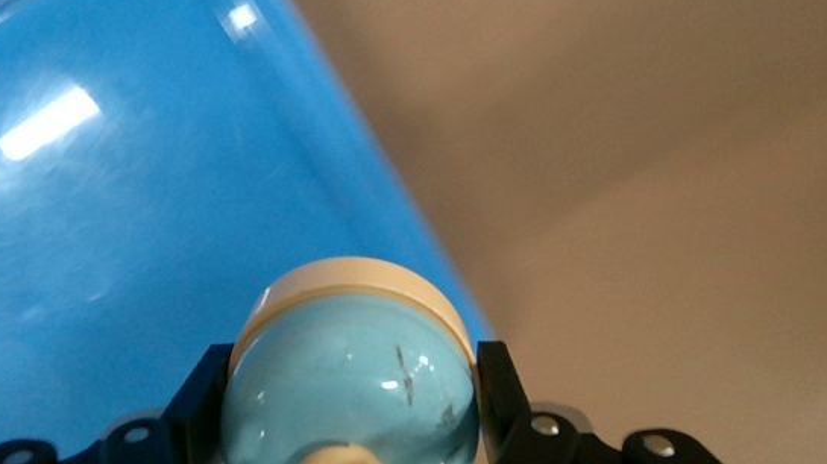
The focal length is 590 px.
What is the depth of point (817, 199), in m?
0.275
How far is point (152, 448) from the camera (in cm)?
10.7
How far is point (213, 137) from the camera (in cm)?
23.8
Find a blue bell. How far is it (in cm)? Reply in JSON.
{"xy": [352, 390], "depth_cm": 11.8}
